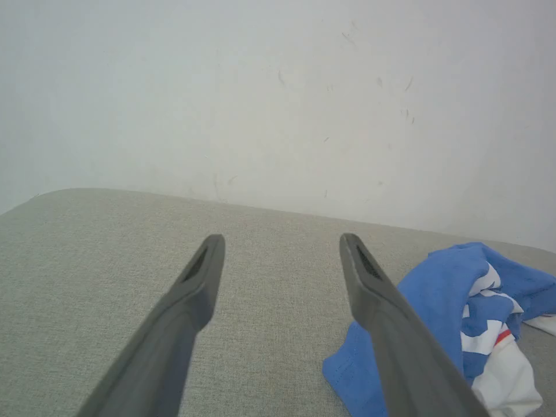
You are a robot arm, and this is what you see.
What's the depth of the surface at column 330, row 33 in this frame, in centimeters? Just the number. 54.5
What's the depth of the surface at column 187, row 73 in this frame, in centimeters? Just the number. 58.5
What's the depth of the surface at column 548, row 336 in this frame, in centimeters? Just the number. 32.4
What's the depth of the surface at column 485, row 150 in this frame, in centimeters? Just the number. 64.5
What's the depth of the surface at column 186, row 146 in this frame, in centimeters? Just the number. 65.6
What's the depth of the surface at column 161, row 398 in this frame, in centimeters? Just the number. 5.6
